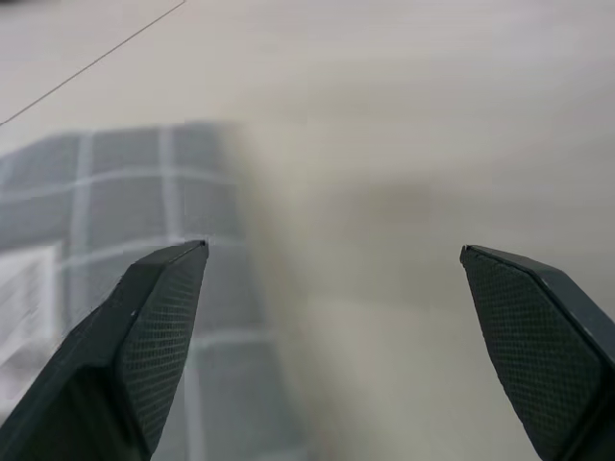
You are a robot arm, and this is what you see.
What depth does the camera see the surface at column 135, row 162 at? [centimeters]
20.5 centimeters

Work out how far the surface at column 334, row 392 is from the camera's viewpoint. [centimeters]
13.4 centimeters

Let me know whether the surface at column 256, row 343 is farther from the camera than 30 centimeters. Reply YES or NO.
NO

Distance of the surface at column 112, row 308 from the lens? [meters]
0.063 meters

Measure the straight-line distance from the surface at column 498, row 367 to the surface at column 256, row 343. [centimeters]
9.0 centimeters

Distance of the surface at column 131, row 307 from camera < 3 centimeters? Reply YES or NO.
NO

